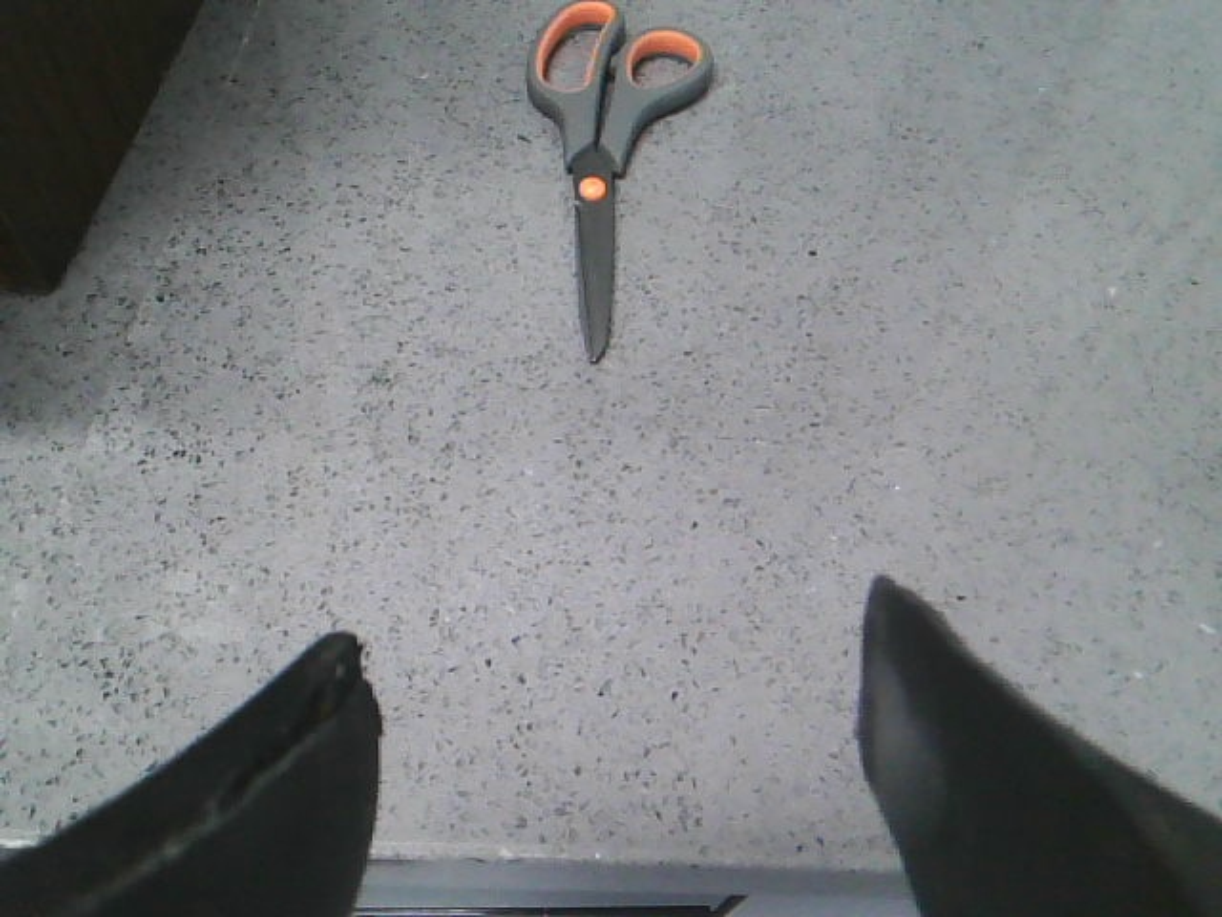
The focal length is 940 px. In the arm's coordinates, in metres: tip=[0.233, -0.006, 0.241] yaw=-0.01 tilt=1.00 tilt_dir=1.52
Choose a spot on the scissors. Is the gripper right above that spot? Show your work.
Scissors: pixel (606, 144)
Where the gripper would land: (600, 911)
Error right in the picture ≈ 0.004 m
Error up in the picture ≈ 0.273 m
Picture right, in the arm's axes = (cos(yaw), sin(yaw)) = (cos(-0.01), sin(-0.01)) = (1.000, -0.010)
Picture up, in the arm's axes = (-sin(yaw), cos(yaw)) = (0.010, 1.000)
Move = error right · picture right + error up · picture up = 0.004 · (1.000, -0.010) + 0.273 · (0.010, 1.000) = (0.007, 0.273) m
Goal = tip + move = (0.233, -0.006) + (0.007, 0.273) = (0.240, 0.267) m
Length of the move = √(0.007² + 0.273²) = 0.273 m
Lined up (within 0.02 m)? 0.273 ≥ 0.02, so no
